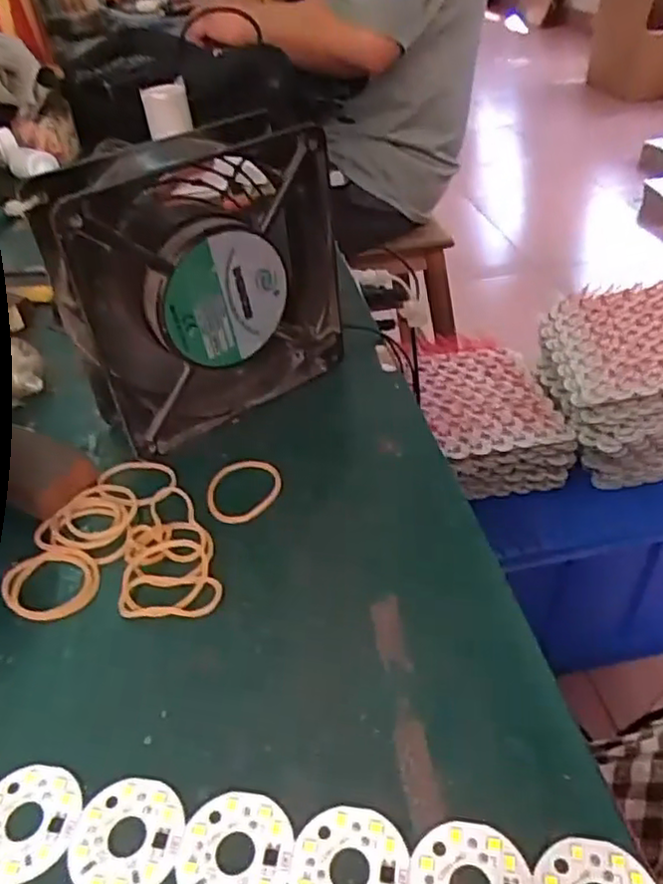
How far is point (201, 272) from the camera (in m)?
0.29
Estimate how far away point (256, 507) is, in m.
0.29
